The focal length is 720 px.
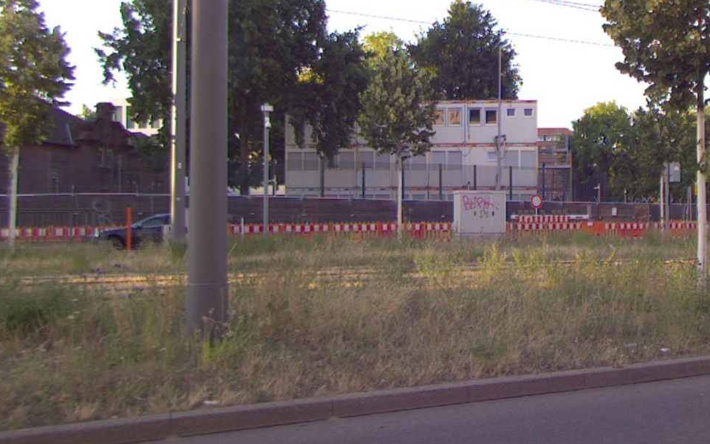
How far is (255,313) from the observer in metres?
7.44

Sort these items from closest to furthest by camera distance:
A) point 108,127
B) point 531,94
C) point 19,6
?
point 19,6 → point 531,94 → point 108,127

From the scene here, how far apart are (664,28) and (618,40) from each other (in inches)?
31.9

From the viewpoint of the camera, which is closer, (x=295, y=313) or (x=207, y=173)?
(x=207, y=173)

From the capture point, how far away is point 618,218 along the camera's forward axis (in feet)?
120

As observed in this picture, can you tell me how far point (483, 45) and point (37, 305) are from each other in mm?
53396

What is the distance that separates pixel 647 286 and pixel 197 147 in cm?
549

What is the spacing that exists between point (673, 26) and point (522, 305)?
3.74 m

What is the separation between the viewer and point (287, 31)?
3784 centimetres

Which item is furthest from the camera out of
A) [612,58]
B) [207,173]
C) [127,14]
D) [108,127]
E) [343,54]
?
[108,127]

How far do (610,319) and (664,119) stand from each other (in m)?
19.6

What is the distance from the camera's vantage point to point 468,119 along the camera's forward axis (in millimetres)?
47771

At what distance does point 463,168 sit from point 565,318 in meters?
41.3

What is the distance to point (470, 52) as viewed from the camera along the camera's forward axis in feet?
184

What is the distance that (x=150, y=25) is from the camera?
1732 inches

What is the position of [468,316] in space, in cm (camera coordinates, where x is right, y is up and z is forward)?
(125, -100, 788)

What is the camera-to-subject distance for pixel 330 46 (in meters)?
39.7

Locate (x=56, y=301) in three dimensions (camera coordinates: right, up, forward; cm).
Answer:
(-286, -74, 779)

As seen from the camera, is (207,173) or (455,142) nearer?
(207,173)

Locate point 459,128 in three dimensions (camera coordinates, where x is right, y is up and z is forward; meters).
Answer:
(7.05, 6.01, 47.90)

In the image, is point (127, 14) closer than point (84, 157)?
Yes

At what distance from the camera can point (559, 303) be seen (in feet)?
27.6

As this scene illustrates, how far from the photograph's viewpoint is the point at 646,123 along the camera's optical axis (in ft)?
80.5
